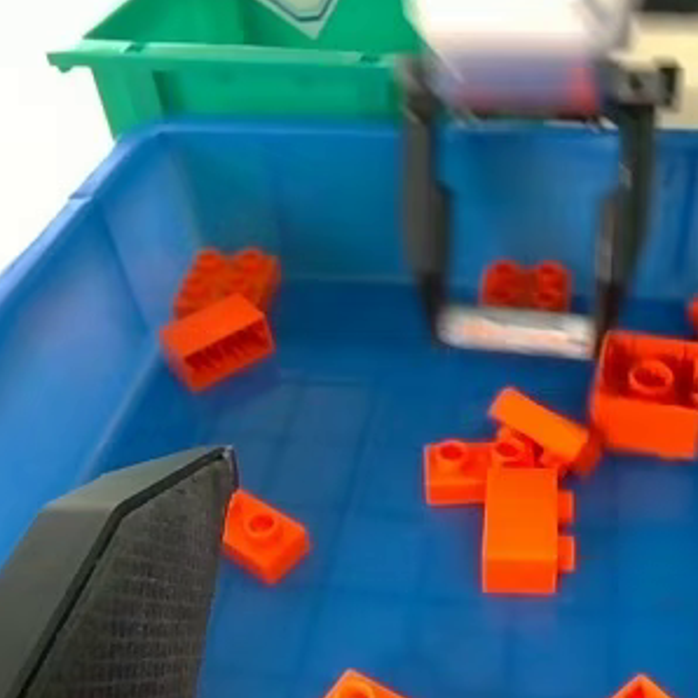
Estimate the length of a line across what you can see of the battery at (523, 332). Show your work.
Real size ≈ 4.7 cm
Edge pixels: (438, 326), (593, 337)
Size in the image = √((593 - 438)² + (337 - 326)²) = 155 px
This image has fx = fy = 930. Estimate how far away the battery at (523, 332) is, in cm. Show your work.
Depth = focal length × real size / size in the image = 930 × 4.7 / 155 = 28.2 cm
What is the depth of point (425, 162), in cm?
26.7
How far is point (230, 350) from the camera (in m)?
0.29
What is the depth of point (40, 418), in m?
0.24
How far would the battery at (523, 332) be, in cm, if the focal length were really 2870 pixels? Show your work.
Depth = focal length × real size / size in the image = 2870 × 4.7 / 155 = 87.0 cm
